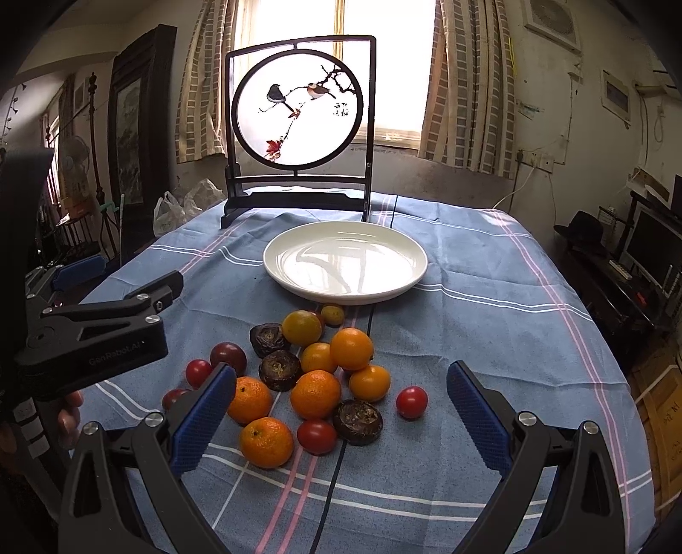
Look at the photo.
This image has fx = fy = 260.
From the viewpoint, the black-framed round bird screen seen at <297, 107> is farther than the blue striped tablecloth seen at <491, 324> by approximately 0.156 metres.
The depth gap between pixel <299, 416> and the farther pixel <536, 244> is 0.306 metres.
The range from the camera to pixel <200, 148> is 1.024 metres.
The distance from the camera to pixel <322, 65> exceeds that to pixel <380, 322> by 0.094 metres.
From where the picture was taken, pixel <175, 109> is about 1.088 metres away.
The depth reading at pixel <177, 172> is 1.349 metres.
